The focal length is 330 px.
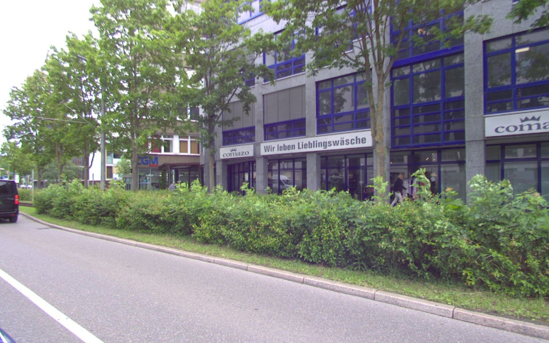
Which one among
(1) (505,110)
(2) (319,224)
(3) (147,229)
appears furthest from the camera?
(1) (505,110)

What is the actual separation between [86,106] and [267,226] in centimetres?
2418

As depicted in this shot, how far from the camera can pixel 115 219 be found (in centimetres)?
1031

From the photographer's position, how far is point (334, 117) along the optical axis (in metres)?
17.0

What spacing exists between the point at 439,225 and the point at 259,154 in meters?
15.8

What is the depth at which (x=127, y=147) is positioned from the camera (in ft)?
72.9

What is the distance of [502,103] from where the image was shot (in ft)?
41.0

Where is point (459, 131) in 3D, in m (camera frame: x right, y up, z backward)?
(7.60, 1.60, -13.77)

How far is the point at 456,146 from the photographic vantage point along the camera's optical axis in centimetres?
1565

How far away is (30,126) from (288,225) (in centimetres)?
3928

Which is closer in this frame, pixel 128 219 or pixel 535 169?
pixel 128 219

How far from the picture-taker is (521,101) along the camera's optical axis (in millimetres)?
12157

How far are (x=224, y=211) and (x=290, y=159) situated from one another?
14.4m

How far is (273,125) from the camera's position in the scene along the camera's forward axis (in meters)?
19.6

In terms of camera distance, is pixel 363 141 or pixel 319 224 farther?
pixel 363 141

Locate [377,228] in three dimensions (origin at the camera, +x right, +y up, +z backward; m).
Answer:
(1.58, -0.85, -5.08)

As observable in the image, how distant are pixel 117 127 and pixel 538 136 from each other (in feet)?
85.5

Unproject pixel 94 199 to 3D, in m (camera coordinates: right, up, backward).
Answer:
(-6.45, -0.99, -11.62)

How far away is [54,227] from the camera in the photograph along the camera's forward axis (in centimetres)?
1274

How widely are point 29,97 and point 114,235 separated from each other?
113ft

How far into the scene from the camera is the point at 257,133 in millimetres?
20154

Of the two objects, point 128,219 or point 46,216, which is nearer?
point 128,219

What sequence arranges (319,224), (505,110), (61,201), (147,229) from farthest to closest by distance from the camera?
(61,201), (505,110), (147,229), (319,224)
